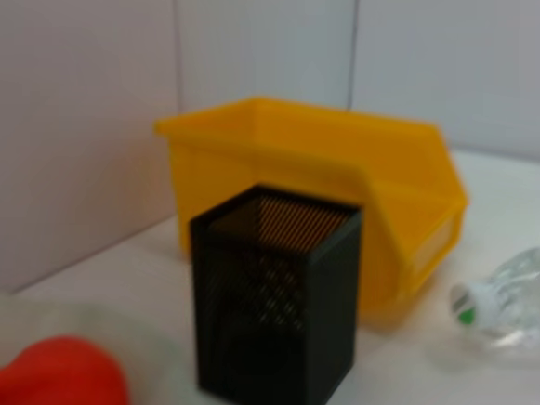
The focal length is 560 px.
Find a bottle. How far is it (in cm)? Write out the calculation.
Position in the image: (537, 297)
Opposite edges: (519, 255), (533, 341)
Size in the image = sqrt((533 - 519)**2 + (341 - 255)**2) = 87 px
Real size ~ 6.1 cm
Depth = focal length * real size / size in the image = 560 * 6.1 / 87 = 39.3 cm
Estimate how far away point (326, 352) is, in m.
0.31
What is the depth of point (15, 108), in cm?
39.9
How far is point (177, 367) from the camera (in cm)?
27.2
